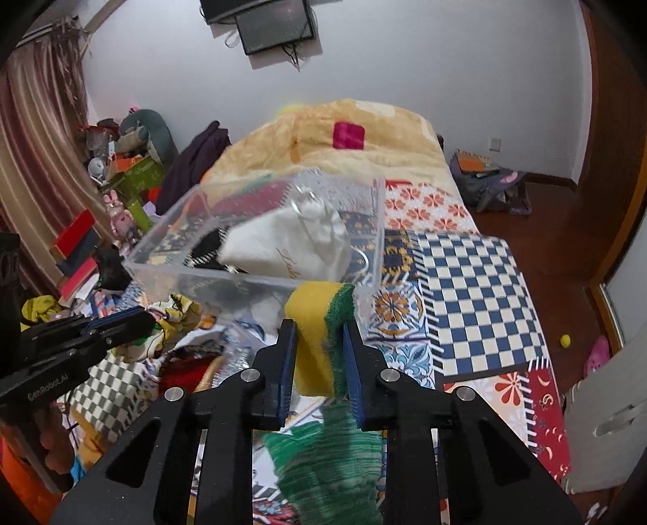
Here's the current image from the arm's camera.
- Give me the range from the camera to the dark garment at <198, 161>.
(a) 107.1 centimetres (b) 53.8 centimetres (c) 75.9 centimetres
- c
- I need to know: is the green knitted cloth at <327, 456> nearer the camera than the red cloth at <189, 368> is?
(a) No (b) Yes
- b
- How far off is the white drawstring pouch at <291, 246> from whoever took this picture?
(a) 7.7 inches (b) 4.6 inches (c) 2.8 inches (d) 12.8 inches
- a
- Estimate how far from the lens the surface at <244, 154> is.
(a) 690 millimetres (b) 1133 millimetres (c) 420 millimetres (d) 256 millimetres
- a
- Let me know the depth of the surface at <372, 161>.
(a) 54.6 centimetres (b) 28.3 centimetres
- a
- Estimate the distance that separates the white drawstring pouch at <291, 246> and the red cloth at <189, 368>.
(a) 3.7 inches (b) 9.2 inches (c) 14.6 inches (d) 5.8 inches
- d
